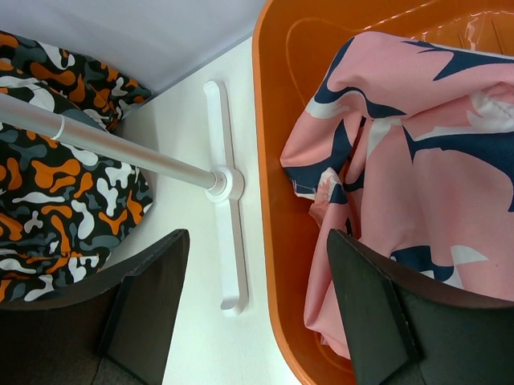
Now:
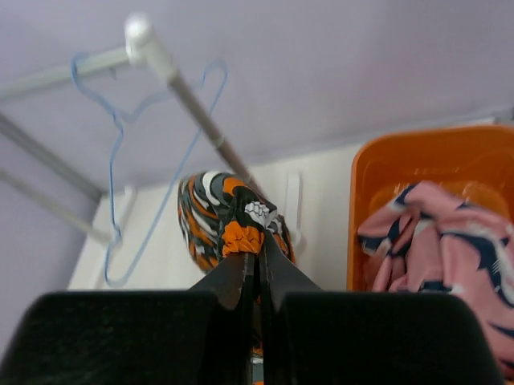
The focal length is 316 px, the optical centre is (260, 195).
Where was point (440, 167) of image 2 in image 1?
[417, 1]
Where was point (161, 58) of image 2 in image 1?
out of view
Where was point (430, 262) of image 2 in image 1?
[399, 211]
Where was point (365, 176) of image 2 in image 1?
[291, 56]
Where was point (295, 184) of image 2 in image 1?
[216, 98]
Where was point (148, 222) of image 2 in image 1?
hidden
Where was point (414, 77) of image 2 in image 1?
out of view
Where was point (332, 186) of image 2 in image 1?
hidden
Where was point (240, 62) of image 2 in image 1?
out of view
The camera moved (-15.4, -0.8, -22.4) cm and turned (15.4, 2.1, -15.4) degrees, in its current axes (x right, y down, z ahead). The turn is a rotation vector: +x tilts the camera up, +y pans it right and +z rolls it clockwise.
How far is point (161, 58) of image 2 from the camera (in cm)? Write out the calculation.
In image 1: out of view, so can't triangulate
Depth by eye ≈ 33.1 cm
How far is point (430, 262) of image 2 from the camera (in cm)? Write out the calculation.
In image 1: (399, 211)
Lens distortion: small
Corrected for the turn = (399, 211) rotated by (-15.4, -2.1, 15.4) degrees = (373, 335)
Shift in y = 335 − 262 = 73 px
Pixels from centre = 335 − 195 = 140 px
Depth = (focal length × move down − pixels from centre × move ahead) ÷ shift = (316 × (-0.8) − 140 × (-22.4)) ÷ 73 = (-252.8 − (-3136)) ÷ 73 = 2883.2 ÷ 73 = 39.5 cm
